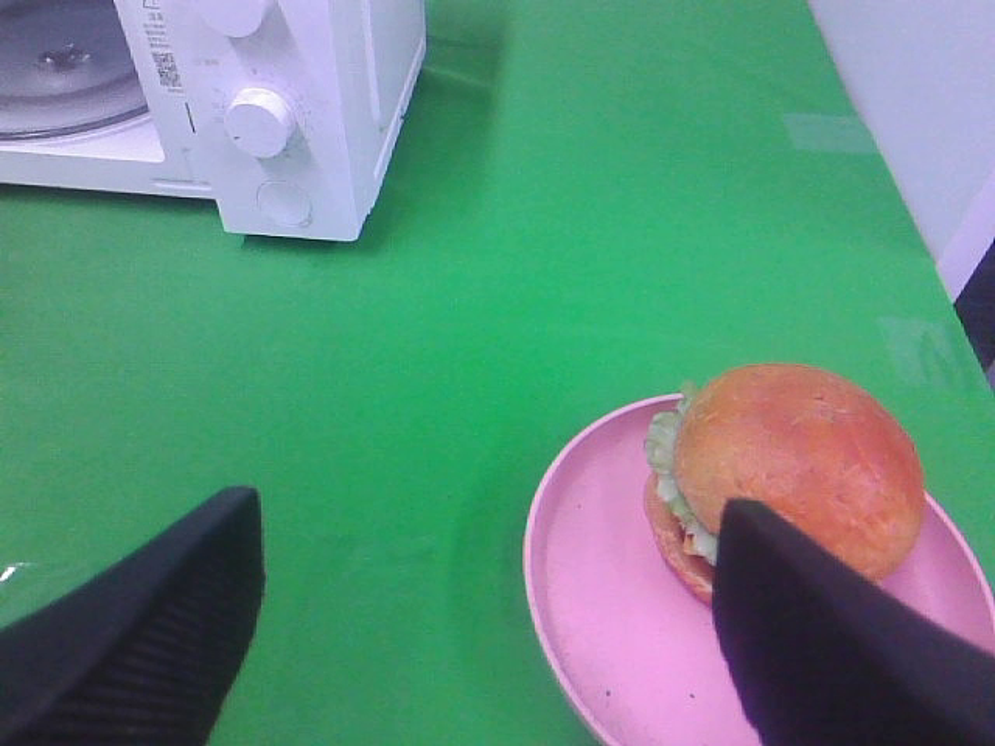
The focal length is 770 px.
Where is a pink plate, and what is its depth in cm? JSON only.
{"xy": [630, 645], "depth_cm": 36.5}
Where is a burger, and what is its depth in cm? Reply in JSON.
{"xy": [789, 435], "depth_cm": 32.3}
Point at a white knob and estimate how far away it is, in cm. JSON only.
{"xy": [260, 125], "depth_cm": 44.5}
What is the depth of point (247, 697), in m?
0.35
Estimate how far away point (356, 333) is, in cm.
49.3
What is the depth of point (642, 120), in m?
0.66
